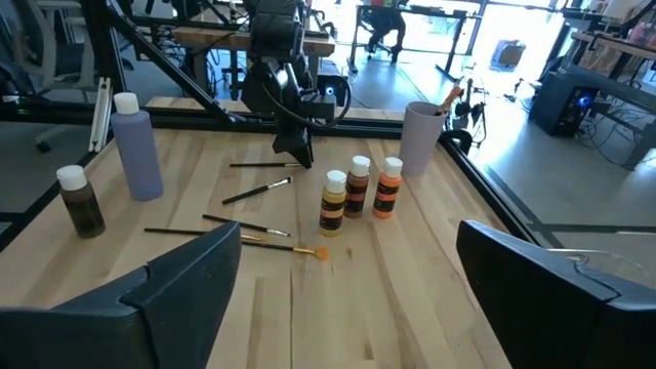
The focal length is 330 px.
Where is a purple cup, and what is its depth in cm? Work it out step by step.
Position in the image: (422, 124)
Endpoints: (414, 176), (427, 102)
Apparent size = sqrt((427 - 414)^2 + (176 - 102)^2) = 75 px
Actual size ≈ 14.5 cm
Depth = focal length * actual size / apparent size = 330 * 14.5 / 75 = 63.8 cm
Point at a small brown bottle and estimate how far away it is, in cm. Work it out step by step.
Position in the image: (78, 196)
Endpoints: (66, 166), (94, 236)
Apparent size = sqrt((94 - 66)^2 + (236 - 166)^2) = 75 px
Actual size ≈ 10.1 cm
Depth = focal length * actual size / apparent size = 330 * 10.1 / 75 = 44.4 cm
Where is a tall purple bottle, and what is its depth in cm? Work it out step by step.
Position in the image: (130, 119)
Endpoints: (123, 92), (150, 198)
Apparent size = sqrt((150 - 123)^2 + (198 - 92)^2) = 109 px
Actual size ≈ 16.5 cm
Depth = focal length * actual size / apparent size = 330 * 16.5 / 109 = 50.0 cm
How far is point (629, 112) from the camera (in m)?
3.026
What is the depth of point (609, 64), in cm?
323.3
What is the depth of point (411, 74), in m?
4.152
